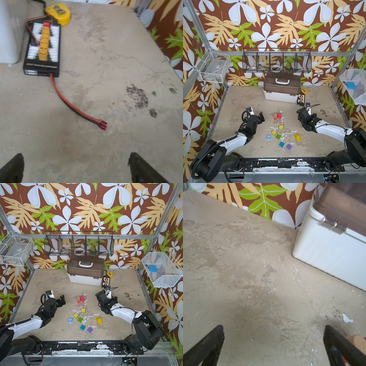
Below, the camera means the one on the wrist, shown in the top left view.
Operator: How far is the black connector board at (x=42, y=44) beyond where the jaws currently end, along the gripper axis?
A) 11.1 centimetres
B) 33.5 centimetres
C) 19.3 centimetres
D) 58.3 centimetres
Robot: C)
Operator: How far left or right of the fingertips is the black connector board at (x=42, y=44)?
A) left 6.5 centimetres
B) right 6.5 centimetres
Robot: A)
